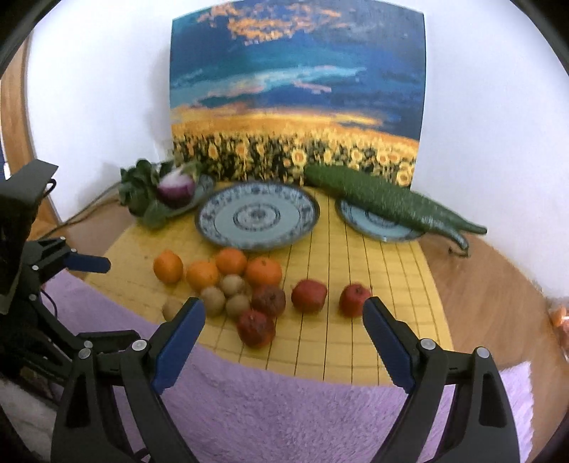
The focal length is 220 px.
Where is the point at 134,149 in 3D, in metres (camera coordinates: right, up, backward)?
(-0.360, 0.212, -0.399)

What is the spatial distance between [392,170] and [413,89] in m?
0.16

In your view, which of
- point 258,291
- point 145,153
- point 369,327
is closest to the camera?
point 369,327

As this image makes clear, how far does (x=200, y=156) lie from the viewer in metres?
0.41

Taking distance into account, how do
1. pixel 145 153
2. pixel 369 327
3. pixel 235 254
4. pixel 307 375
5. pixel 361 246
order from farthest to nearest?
pixel 145 153 > pixel 361 246 > pixel 235 254 > pixel 307 375 > pixel 369 327

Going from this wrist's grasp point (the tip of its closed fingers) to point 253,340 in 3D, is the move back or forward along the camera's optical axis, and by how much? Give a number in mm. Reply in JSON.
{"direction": "forward", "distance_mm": 26}

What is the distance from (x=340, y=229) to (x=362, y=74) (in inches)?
10.34

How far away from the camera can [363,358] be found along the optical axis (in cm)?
16.1

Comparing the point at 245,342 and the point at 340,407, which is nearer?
the point at 340,407

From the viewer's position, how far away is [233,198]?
348 mm

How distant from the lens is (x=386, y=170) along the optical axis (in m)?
0.35

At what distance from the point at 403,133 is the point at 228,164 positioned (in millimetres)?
335

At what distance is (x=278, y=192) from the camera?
359 mm

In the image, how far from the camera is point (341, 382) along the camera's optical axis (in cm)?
14.6

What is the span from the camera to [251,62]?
287mm

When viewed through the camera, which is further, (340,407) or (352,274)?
(352,274)

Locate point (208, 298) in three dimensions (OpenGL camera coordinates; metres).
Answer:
(-0.069, -0.054, -0.184)

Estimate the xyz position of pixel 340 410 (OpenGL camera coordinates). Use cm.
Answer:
(4.1, -12.7, -12.2)

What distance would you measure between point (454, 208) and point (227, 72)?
1.607 ft

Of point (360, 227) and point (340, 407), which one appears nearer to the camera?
point (340, 407)

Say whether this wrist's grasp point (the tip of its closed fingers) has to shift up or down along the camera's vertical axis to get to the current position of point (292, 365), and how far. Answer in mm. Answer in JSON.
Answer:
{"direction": "down", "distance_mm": 68}

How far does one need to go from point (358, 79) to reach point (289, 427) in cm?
44.3

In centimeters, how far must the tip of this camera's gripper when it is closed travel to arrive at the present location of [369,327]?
5.2

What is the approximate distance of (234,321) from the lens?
7.53 inches

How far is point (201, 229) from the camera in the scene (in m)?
0.27

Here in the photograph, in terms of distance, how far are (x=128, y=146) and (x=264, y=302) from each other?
1.612ft

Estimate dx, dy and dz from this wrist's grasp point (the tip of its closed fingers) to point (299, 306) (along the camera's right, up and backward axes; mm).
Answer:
(12, -24, -59)
